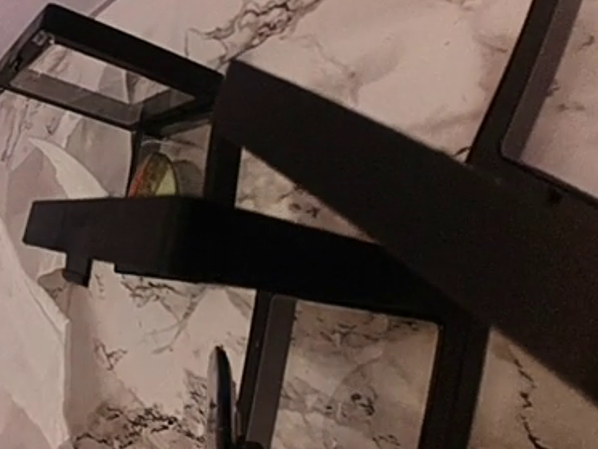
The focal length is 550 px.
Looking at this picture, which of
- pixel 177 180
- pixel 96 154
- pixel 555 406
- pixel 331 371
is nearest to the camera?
pixel 555 406

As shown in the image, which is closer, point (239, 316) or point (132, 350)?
point (239, 316)

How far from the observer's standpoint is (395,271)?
3.69 inches

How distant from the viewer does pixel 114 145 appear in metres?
0.27

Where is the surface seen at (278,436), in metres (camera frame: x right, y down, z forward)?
(-0.005, 0.062, 0.153)

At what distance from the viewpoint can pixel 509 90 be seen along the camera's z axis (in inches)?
4.49

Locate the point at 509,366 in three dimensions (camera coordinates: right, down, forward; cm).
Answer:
(4.5, 3.0, 11.1)

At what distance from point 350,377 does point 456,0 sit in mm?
103

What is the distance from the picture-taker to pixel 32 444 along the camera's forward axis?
28.9cm

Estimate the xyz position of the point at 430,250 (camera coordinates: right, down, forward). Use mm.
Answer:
(11, 2, 46)

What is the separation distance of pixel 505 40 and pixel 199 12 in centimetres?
16.0

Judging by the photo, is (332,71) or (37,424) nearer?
(332,71)

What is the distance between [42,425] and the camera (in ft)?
0.92

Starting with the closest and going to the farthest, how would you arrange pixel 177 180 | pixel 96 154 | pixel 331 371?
pixel 331 371 → pixel 177 180 → pixel 96 154

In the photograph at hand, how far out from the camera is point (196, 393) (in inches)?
7.40

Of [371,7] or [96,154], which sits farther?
[96,154]

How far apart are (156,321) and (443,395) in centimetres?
13.7

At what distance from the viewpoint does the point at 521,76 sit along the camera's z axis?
11.3cm

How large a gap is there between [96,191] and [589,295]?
9.31 inches

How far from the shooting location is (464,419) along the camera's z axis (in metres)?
0.11

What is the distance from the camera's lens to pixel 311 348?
0.15 meters

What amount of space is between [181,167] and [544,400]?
14.8 centimetres

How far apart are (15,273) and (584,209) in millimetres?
281
